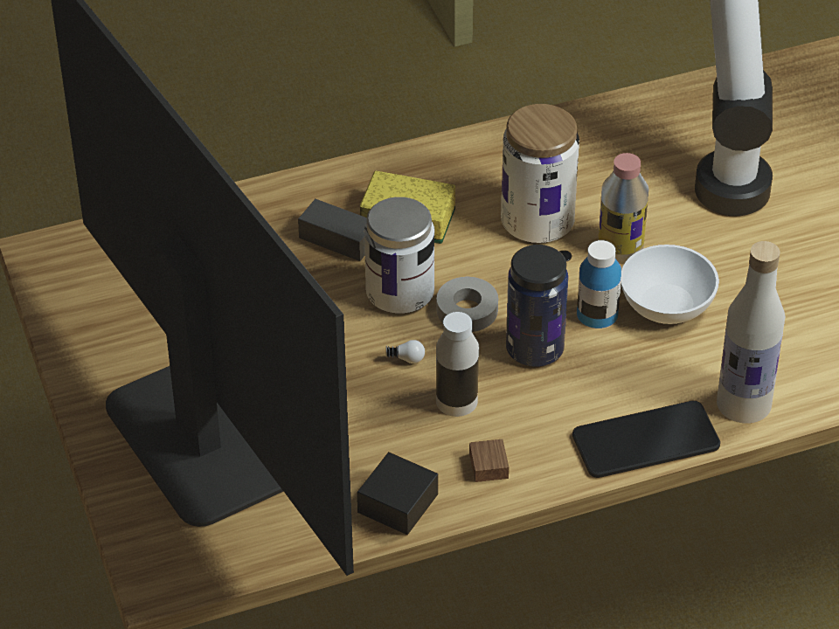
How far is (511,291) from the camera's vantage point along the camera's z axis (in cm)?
257.6

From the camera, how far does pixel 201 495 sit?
2502 millimetres

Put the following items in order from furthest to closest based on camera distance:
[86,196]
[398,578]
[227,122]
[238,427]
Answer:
[227,122]
[398,578]
[86,196]
[238,427]

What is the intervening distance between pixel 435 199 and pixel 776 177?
0.418 m

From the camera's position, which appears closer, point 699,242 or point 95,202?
point 95,202

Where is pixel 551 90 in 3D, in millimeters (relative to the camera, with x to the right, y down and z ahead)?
(225, -381, 4048)

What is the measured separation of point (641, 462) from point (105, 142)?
65.8 cm

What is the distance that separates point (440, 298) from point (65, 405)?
17.16 inches

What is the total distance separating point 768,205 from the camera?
2824 mm

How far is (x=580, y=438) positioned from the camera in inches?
100.74

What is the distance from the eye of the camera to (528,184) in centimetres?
271.1

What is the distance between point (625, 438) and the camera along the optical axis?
8.391ft

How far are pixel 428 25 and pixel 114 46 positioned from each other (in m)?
1.874

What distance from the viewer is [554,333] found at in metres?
2.606

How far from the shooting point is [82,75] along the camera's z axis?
247.0 cm

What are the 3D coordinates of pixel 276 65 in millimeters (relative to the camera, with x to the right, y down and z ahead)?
(-246, -429, 4098)

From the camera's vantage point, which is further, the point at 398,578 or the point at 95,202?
the point at 398,578

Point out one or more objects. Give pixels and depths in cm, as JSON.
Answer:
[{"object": "block", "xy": [488, 460], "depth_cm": 252.4}, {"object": "jar", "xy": [537, 305], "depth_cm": 256.6}]
